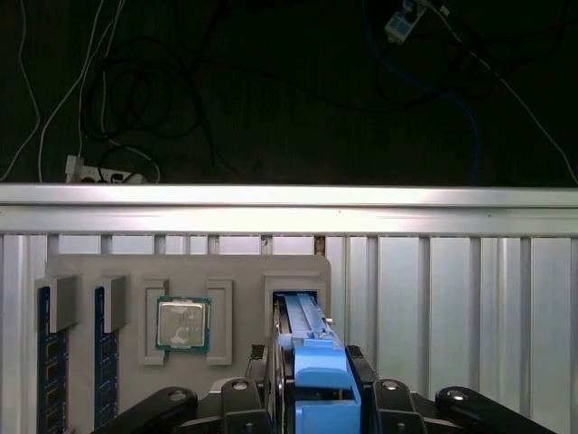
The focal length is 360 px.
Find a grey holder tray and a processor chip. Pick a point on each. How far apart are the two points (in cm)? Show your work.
Grey holder tray: at (244, 271), depth ≈ 26.0 cm
Processor chip: at (183, 325), depth ≈ 24.5 cm
Gap across the image ≈ 5.3 cm
Depth gap = 26.0 - 24.5 = 1.5 cm
Distance = sqrt(gap across the image^2 + depth gap^2) = sqrt(5.3^2 + 1.5^2) = 5.5 cm
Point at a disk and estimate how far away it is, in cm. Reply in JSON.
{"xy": [304, 319], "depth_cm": 16.7}
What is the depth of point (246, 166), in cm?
111.1
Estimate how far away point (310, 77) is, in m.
1.116
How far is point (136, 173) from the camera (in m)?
1.104
